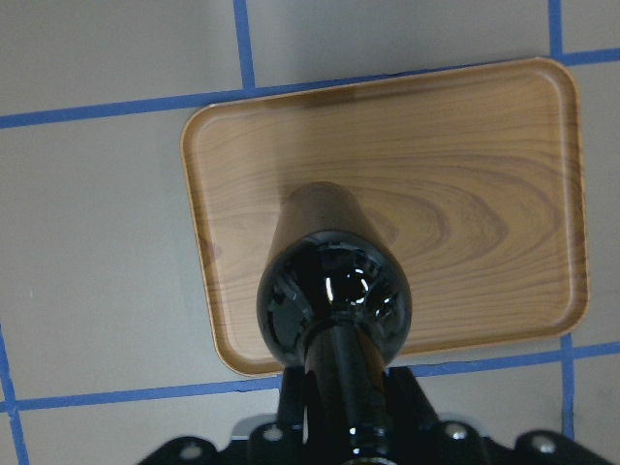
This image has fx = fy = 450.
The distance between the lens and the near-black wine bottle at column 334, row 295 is 181 millimetres.
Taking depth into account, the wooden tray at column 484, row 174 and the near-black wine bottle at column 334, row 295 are 234 millimetres apart.
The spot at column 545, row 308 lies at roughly 375 millimetres from the camera.
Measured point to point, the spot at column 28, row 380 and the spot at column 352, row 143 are 345 millimetres apart.
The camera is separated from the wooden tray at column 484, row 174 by 362 millimetres.
